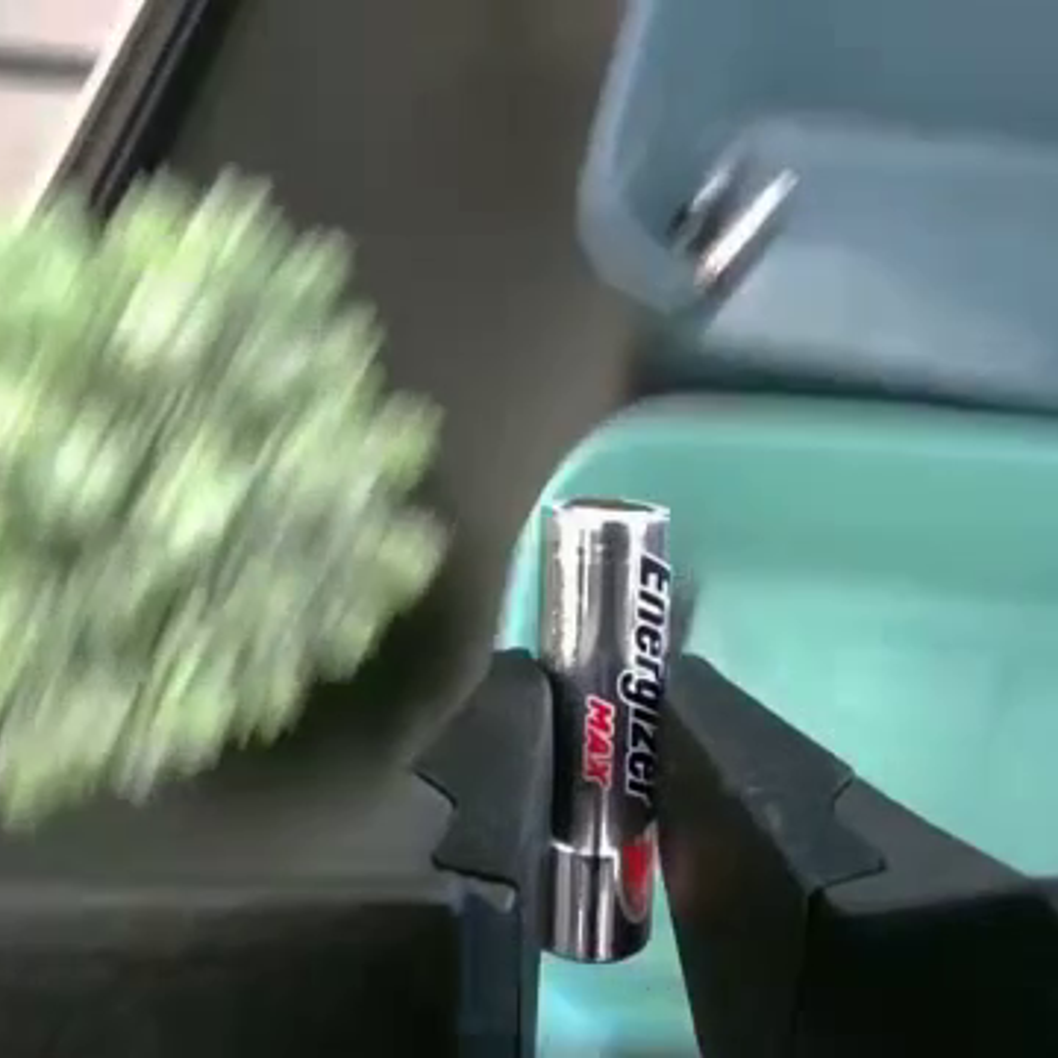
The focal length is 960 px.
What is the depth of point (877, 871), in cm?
6.0
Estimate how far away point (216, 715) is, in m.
0.193
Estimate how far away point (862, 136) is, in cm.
33.0
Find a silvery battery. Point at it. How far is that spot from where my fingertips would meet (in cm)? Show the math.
Where the fingertips would meet: at (602, 705), depth ≈ 11.0 cm
Silvery battery: at (606, 533), depth ≈ 9.5 cm
Forward = object depth - fingertip depth = 9.5 - 11.0 = -1.5 cm
Right of the fingertips ≈ -0.1 cm
Down from the fingertips ≈ -2.0 cm
Straight-line distance = √(forward² + right² + down²) = √((-1.5)² + (-0.1)² + (-2.0)²) = 2.5 cm
